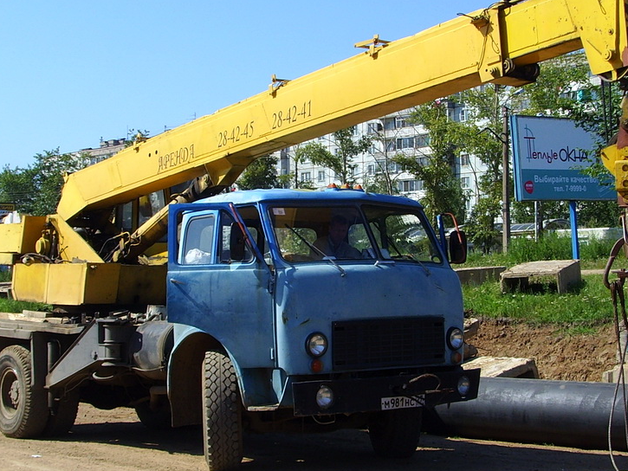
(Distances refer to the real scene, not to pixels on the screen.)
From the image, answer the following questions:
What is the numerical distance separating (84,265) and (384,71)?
4.25 metres

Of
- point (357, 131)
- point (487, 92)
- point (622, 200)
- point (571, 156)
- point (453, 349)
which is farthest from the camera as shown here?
point (357, 131)

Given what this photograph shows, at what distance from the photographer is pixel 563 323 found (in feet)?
50.0

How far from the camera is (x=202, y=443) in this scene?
396 inches

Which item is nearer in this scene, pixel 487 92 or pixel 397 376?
pixel 397 376

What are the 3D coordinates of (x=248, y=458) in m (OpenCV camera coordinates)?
(-0.65, 2.21, 8.81)

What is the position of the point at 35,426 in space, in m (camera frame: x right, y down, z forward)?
(-3.30, 2.26, 10.41)

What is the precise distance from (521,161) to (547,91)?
18.7 meters

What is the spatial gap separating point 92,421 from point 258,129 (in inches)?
206

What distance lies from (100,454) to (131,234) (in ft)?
8.96

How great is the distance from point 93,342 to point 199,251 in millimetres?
1943

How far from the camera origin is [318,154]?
43339 mm

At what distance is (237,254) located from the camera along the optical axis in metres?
8.02

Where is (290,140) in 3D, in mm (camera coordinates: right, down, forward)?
(-249, -1006, 9400)

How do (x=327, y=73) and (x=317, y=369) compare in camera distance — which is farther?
(x=327, y=73)

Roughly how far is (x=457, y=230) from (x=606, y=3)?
2.61 metres

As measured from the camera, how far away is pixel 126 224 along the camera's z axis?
11613mm

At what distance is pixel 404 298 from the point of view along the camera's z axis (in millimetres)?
7905

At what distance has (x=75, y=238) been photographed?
11.1m

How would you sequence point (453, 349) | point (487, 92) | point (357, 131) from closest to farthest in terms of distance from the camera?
point (453, 349), point (487, 92), point (357, 131)

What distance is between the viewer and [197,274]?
8.31 meters

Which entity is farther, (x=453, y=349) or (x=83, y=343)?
(x=83, y=343)

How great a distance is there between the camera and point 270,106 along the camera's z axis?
9449 mm
